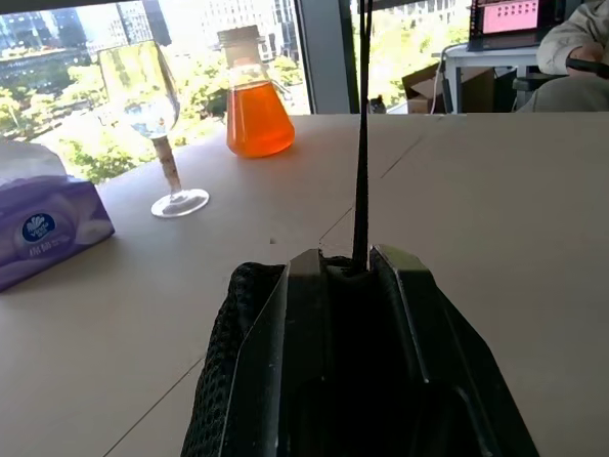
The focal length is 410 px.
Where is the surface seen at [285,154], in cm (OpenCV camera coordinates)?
(-2.7, -10.2, 55.5)

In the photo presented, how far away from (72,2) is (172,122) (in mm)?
357

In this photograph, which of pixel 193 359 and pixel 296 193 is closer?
pixel 193 359

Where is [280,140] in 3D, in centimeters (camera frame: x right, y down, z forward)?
(-3.2, -12.0, 55.8)

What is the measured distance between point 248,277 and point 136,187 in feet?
1.615

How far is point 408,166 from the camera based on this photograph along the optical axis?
1.422ft

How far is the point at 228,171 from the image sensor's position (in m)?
0.532

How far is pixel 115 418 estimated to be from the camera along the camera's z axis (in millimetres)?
207

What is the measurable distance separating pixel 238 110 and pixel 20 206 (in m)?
0.279

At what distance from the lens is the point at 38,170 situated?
36.8 centimetres

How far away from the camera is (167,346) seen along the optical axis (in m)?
0.248

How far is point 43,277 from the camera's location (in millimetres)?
361

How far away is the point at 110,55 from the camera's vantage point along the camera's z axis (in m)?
0.368

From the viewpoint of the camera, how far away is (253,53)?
1.689 feet

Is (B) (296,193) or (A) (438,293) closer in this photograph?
(A) (438,293)

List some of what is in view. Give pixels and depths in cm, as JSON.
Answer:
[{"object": "person", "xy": [590, 38], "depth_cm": 91.4}]

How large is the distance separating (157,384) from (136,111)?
27.5 cm

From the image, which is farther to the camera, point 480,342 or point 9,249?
point 9,249
